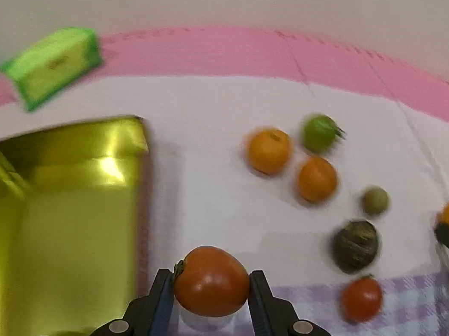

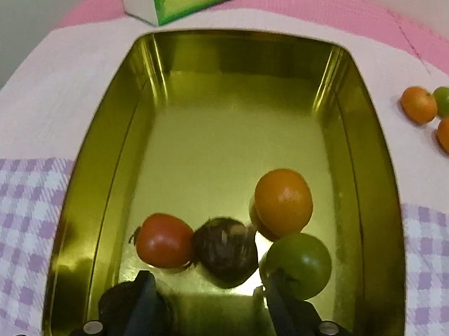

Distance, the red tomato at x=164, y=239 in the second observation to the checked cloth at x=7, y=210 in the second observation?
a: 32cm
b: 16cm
b
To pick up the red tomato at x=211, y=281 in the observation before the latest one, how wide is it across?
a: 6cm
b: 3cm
b
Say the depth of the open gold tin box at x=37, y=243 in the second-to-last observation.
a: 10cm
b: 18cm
b
